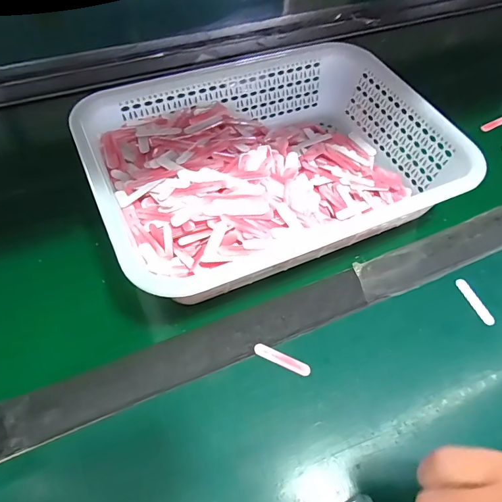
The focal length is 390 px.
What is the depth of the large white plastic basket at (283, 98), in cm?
41.6
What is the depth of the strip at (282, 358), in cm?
33.5
